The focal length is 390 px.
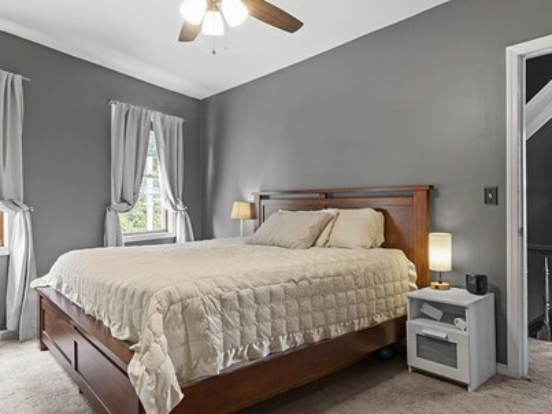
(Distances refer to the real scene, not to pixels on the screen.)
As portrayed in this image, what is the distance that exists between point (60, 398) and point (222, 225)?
3.17m

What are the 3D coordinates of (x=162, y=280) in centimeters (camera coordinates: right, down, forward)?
(-56, 36, 192)

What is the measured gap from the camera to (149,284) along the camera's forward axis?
1.87 meters

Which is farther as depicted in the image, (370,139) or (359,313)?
(370,139)

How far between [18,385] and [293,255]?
2.08 m

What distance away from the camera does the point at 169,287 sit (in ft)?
5.98

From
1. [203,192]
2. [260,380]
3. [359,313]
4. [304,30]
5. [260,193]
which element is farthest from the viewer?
[203,192]

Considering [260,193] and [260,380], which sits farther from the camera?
[260,193]

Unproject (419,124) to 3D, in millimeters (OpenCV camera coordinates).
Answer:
(1198, -700, 3360)

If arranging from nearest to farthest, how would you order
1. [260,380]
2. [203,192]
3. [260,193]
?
1. [260,380]
2. [260,193]
3. [203,192]

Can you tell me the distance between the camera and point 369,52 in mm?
3723

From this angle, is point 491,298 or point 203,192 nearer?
point 491,298

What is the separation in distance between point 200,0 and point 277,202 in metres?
2.66

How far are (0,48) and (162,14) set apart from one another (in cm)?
161

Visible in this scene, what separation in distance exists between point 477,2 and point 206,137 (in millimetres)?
3644

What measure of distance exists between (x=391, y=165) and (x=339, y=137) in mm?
661

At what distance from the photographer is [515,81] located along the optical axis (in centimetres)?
282

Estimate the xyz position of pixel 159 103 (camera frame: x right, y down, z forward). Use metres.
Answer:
(-1.51, -1.34, 4.98)

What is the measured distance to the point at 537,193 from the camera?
14.8 feet

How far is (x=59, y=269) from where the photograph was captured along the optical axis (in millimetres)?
2874

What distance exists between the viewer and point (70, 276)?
104 inches

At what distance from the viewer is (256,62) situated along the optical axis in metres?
4.42

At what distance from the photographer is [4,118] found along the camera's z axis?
3447 mm
